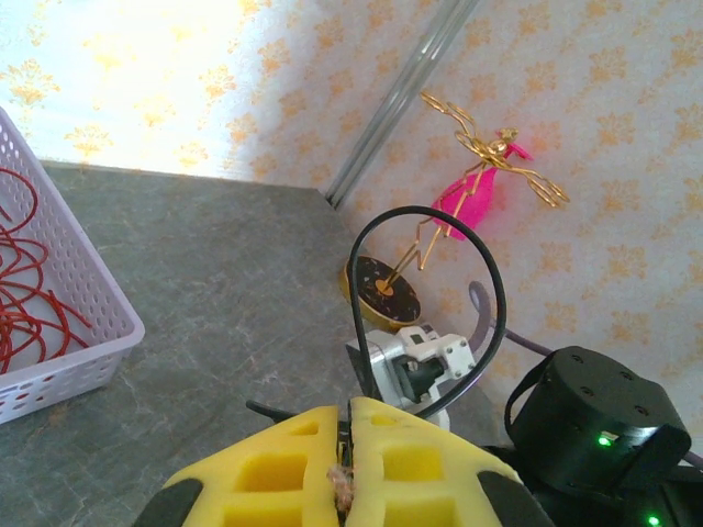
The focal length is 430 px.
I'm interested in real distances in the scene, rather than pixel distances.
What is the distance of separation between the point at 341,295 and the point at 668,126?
0.506 meters

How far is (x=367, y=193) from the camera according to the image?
35.76 inches

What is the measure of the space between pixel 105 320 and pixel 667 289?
2.210 feet

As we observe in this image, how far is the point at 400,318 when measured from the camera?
684mm

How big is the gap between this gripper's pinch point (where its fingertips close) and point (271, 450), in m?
0.026

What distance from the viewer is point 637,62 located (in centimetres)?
58.5

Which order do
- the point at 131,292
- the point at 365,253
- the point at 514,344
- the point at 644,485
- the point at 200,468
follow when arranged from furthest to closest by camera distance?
the point at 365,253 > the point at 514,344 > the point at 131,292 > the point at 644,485 > the point at 200,468

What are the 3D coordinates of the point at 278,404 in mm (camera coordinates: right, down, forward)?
(-74, 153, 471)

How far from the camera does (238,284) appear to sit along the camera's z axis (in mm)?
576

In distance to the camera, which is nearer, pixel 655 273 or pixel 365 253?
pixel 655 273

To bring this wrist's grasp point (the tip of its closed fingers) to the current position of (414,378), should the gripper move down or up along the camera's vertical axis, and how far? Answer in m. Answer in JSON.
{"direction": "down", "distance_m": 0.025}

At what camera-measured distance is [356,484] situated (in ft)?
0.200

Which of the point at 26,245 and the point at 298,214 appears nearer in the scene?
the point at 26,245

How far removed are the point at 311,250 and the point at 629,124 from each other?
1.650 ft

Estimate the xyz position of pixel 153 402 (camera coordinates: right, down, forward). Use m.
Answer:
(-0.180, 0.128, 0.399)

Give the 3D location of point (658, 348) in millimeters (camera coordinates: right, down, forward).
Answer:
(428, 115, 586)

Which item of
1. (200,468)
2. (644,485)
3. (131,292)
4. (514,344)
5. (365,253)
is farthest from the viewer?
(365,253)

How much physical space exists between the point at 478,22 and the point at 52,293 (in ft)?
2.427

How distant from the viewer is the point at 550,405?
0.745 feet

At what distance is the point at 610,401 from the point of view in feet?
0.714

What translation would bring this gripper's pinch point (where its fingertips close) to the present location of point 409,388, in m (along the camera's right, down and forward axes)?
(0.032, 0.030, 0.134)

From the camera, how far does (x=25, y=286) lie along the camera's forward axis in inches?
15.80

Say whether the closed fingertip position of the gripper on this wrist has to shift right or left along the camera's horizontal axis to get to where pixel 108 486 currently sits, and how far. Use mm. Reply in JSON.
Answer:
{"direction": "left", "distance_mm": 186}

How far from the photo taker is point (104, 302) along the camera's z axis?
373 mm

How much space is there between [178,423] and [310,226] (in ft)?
1.486

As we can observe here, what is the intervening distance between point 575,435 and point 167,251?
0.488m

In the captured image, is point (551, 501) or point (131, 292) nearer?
point (551, 501)
